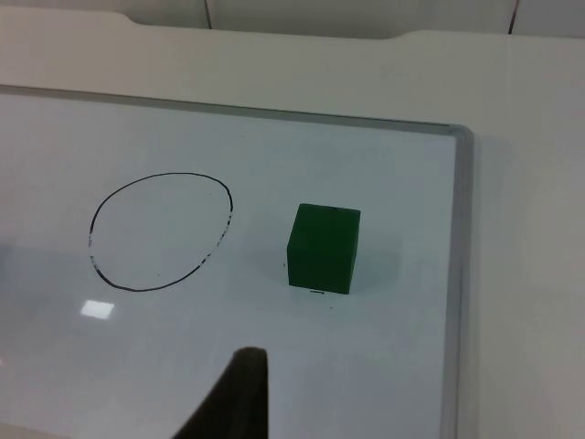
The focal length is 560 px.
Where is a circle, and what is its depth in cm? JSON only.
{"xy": [162, 230], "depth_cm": 49.9}
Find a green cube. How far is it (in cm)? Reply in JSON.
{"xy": [324, 247], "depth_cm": 40.9}
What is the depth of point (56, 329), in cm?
43.6
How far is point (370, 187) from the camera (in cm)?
52.0
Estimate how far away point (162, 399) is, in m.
0.393
